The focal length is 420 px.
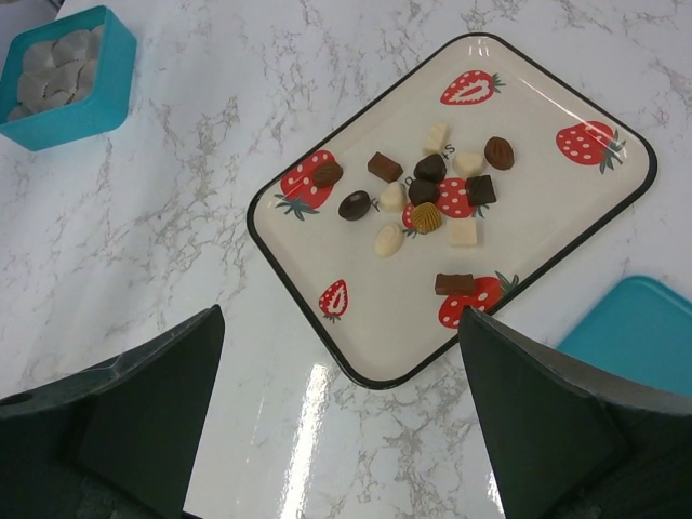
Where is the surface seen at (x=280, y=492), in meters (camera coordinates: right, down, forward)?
(-0.059, 0.214, 0.386)

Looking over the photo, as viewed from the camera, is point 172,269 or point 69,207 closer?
point 172,269

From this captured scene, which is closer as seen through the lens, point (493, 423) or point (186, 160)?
point (493, 423)

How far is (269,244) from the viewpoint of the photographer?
1.536 feet

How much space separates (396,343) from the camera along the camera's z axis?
0.400m

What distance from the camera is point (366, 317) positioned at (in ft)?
1.363

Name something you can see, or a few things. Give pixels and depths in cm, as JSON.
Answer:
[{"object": "tray", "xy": [519, 103], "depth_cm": 44.8}]

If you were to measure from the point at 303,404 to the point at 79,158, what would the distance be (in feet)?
1.620

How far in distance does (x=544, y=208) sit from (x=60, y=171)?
2.126 ft

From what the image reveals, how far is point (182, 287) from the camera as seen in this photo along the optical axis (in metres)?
0.488

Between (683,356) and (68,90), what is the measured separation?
2.639 feet

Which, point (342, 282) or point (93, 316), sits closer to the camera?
point (342, 282)

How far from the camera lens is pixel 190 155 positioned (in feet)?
1.813

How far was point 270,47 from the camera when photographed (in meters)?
0.580

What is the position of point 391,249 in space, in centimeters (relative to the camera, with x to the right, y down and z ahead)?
(4.8, -1.2, 42.7)

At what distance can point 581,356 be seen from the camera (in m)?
0.354

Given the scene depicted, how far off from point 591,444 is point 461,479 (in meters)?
0.325

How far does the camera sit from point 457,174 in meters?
0.439
